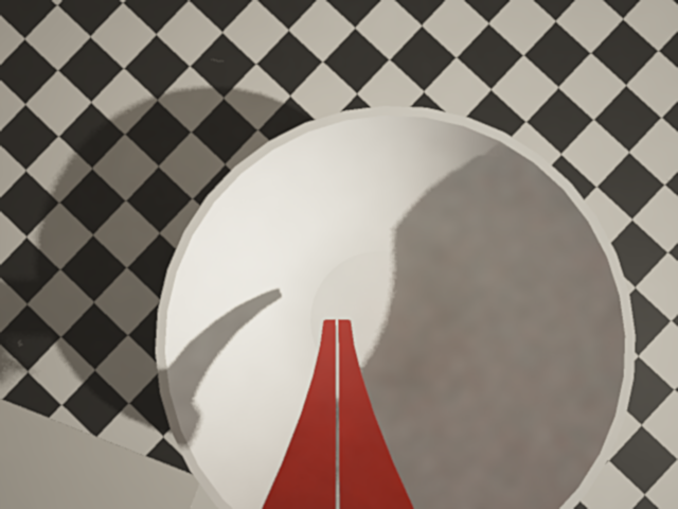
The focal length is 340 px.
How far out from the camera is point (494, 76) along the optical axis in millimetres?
155

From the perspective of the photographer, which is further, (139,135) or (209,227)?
(139,135)

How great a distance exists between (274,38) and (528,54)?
11.6cm

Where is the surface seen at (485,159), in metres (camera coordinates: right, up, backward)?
(0.051, 0.033, -0.117)

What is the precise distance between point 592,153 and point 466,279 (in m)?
0.083

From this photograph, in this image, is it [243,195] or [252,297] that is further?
[252,297]

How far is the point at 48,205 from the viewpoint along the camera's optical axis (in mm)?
155

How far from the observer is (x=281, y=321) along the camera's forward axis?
0.147 metres

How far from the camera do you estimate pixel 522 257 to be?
0.131m

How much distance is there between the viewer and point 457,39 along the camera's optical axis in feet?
0.508

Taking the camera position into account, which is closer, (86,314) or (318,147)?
(318,147)

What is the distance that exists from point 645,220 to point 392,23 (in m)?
0.145

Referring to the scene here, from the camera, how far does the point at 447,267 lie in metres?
0.148

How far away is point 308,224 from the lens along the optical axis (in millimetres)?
141

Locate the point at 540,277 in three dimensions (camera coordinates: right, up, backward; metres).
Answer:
(0.076, -0.009, -0.128)

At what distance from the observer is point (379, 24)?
0.510 feet

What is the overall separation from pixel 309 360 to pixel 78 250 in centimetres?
11.6
